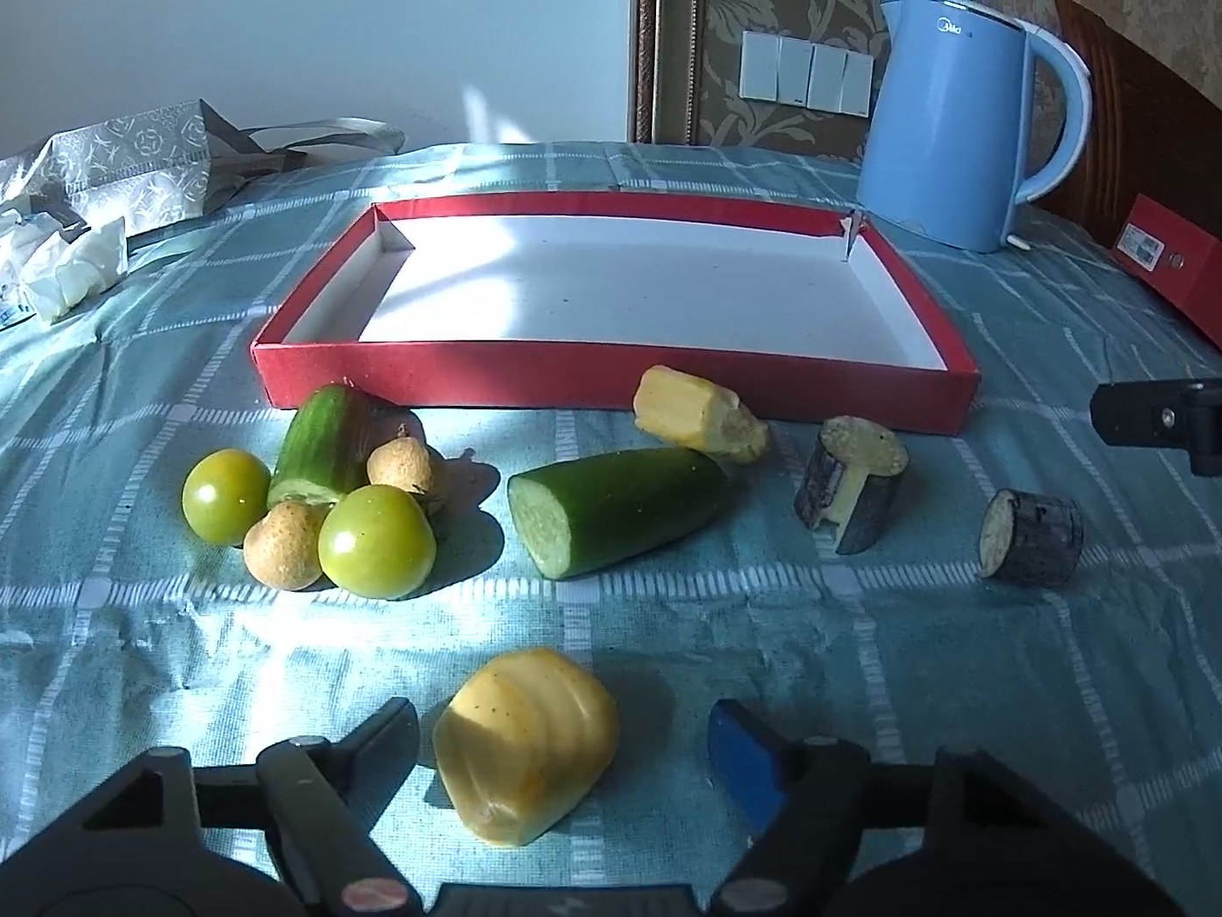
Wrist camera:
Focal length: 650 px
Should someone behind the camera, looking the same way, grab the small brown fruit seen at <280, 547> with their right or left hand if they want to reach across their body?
Right.
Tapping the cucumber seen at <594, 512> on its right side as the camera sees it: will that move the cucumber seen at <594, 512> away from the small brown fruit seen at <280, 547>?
No.
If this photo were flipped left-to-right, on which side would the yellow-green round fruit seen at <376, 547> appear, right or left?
Right.
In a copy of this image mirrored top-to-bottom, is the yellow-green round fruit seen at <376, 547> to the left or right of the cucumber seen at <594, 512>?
Left.
